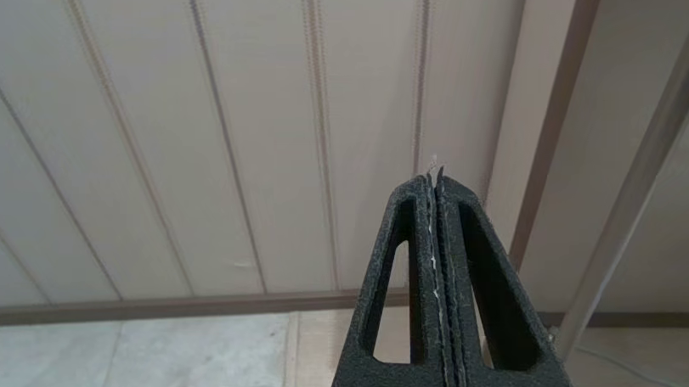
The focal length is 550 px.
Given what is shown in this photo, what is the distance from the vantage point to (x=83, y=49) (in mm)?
640

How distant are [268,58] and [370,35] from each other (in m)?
0.120

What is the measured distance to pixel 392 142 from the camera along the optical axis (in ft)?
2.377

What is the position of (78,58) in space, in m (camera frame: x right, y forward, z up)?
(-0.294, 0.647, 0.150)

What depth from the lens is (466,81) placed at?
657mm

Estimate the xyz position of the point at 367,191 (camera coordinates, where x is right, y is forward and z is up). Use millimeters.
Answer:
(36, 787, 2)

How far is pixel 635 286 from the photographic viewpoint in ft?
2.857

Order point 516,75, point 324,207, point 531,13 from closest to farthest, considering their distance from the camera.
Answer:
point 531,13, point 516,75, point 324,207

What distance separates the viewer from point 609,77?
1.945 ft

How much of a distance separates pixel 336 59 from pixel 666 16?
0.354 metres

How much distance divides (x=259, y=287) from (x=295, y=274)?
7.2cm

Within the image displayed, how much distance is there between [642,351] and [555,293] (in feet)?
0.628

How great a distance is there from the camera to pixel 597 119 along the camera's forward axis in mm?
635

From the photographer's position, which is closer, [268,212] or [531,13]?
[531,13]

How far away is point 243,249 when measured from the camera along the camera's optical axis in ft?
2.867

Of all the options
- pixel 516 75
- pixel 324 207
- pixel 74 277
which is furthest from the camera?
pixel 74 277

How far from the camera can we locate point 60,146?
0.735m

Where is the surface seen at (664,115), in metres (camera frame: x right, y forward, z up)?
(0.196, 0.325, 0.047)

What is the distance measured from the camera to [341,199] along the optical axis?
79.8 centimetres

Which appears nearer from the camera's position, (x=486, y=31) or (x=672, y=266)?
(x=486, y=31)

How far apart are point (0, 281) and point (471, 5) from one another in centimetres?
84.1

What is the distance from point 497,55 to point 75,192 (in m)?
0.588
